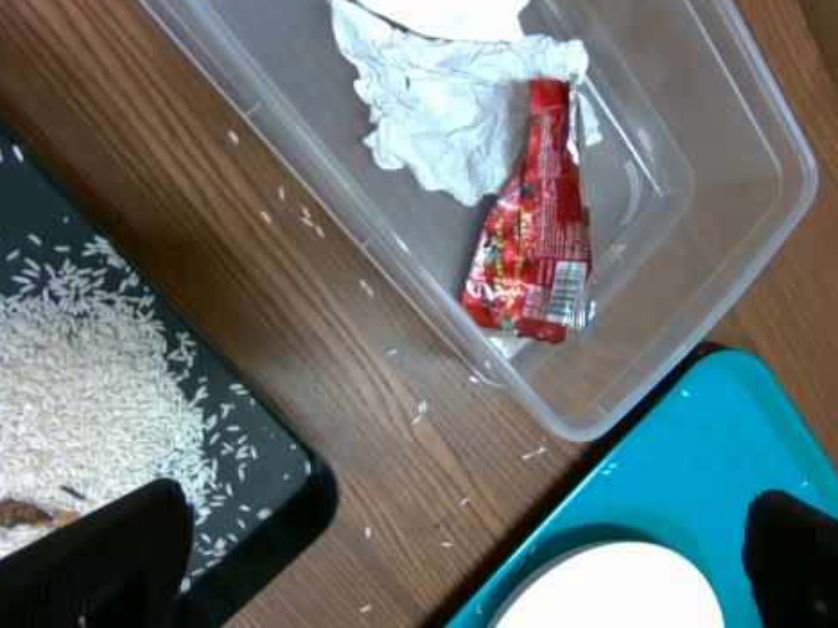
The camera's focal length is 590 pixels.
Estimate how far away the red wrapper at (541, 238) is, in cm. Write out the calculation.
Actual size ≈ 12.0 cm
Opposite edges: (518, 333), (575, 104)
Size in pixels = √((575 - 518)² + (333 - 104)²) = 236 px
Distance = focal length × actual size / size in pixels = 590 × 12.0 / 236 = 30.0 cm
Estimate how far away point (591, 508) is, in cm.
36.9
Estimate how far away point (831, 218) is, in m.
0.43
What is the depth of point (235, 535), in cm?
29.4
